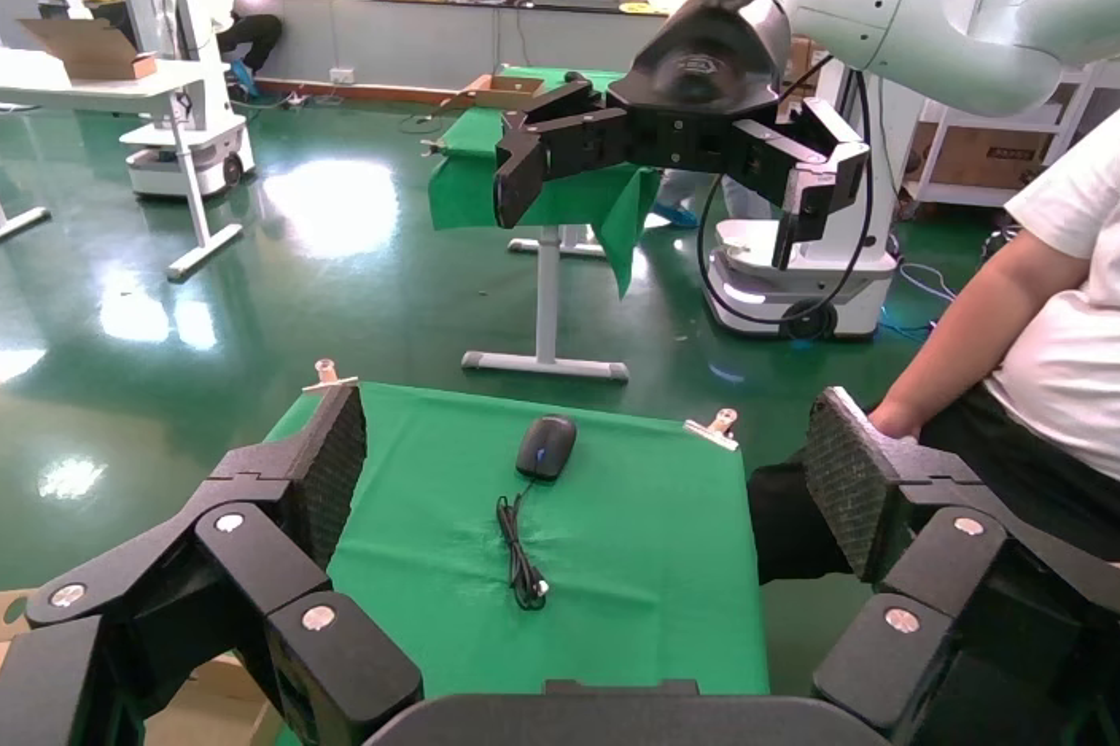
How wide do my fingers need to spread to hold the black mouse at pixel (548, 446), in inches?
2.4in.

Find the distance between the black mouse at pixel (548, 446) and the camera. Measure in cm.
82.5cm.

